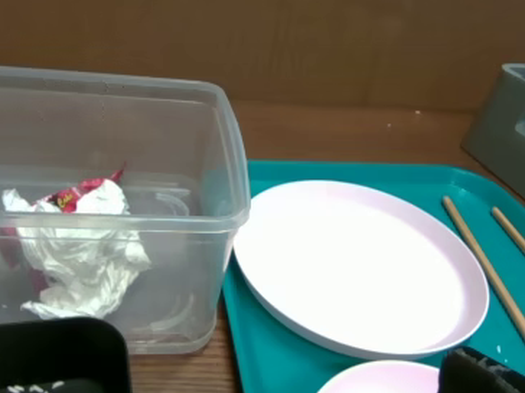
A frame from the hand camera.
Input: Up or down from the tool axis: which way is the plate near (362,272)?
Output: down
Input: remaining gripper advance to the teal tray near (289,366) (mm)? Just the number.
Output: 141
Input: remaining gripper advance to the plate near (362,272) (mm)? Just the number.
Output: 224
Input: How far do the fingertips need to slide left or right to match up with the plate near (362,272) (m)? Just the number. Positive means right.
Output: 0.110
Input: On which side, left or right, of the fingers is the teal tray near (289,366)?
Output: right
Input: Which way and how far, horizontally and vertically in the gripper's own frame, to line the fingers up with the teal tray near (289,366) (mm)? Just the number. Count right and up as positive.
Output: 44, -144
